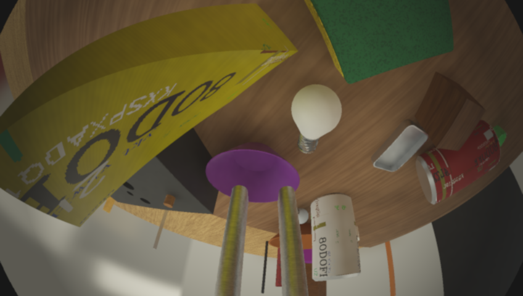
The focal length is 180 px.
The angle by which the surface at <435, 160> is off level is 83°.
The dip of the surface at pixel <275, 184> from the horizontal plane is 53°.
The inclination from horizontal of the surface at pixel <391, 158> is 0°.
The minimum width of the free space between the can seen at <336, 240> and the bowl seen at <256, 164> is 2.9 inches.
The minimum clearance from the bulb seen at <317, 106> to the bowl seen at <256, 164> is 0.5 inches.
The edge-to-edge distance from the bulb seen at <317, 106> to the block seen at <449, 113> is 3.7 inches.
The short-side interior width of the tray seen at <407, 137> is 1.7 inches.
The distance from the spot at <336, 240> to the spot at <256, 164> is 5.5 inches.
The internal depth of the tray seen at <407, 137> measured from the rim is 0.3 inches.
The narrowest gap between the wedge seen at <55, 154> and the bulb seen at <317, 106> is 0.9 inches.
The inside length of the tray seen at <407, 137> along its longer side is 2.5 inches.
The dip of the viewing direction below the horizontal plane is 43°.
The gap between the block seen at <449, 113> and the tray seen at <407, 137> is 0.2 inches.
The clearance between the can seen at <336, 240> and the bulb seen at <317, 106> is 4.7 inches.
